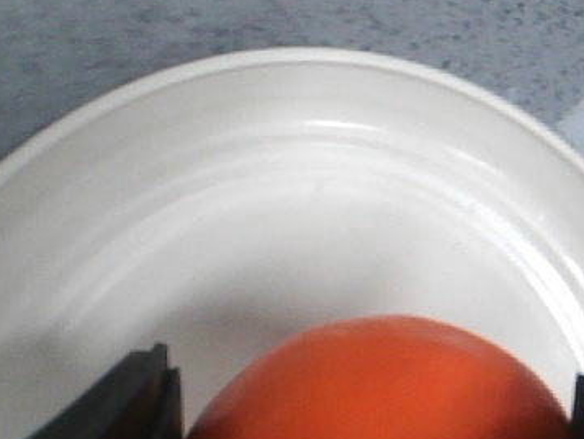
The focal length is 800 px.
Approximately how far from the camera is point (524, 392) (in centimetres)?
11.0

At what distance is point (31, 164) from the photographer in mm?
158

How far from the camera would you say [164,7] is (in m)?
0.206

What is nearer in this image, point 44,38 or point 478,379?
point 478,379

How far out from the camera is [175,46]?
20.4 centimetres

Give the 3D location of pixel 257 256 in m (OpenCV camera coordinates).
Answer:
(-0.008, 0.009, 0.196)

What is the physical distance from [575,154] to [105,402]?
14.4cm

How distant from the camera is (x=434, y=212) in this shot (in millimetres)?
213

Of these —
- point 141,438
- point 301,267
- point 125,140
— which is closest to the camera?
point 141,438

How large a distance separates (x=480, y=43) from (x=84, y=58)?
0.369ft

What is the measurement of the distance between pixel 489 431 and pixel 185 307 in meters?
0.099

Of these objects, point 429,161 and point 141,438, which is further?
point 429,161

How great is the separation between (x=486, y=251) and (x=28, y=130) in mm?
119

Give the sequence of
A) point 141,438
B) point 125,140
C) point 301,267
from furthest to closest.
point 301,267
point 125,140
point 141,438

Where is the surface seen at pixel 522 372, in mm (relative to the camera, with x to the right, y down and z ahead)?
(34, 22, 115)

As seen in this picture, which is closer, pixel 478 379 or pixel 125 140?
pixel 478 379

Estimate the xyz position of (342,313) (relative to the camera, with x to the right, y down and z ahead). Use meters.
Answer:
(0.013, 0.023, 0.199)

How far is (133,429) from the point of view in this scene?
101mm

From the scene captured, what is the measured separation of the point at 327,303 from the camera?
0.198 meters

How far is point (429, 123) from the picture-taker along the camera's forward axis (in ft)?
0.657

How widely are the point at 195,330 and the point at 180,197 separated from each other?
3.1 cm

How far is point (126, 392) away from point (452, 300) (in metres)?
0.125

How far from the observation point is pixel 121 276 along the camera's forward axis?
0.184 metres
